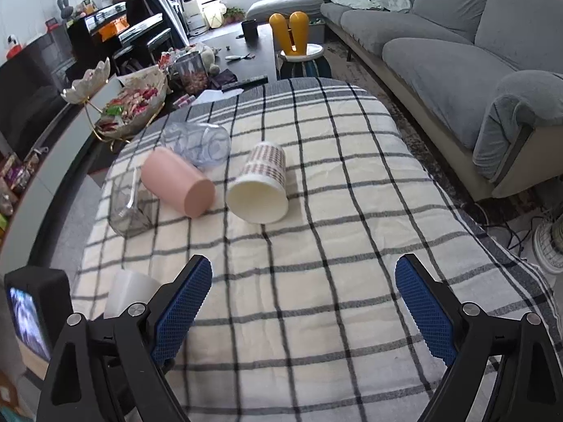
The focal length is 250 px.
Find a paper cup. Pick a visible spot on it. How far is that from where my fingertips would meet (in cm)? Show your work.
Where the fingertips would meet: pixel (305, 258), depth ≈ 12.9 cm
Paper cup: pixel (257, 198), depth ≈ 27.9 cm
Ahead = object depth − fingertip depth = 27.9 − 12.9 = 15.0 cm
Right of the fingertips ≈ -5.2 cm
Down from the fingertips ≈ -2.7 cm
Total distance = √(ahead² + right² + down²) = √(15.0² + (-5.2)² + (-2.7)²) = 16.1 cm
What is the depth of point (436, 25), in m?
1.14
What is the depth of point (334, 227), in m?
0.29
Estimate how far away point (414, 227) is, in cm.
27.1
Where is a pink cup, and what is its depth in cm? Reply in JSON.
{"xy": [176, 181], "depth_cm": 29.6}
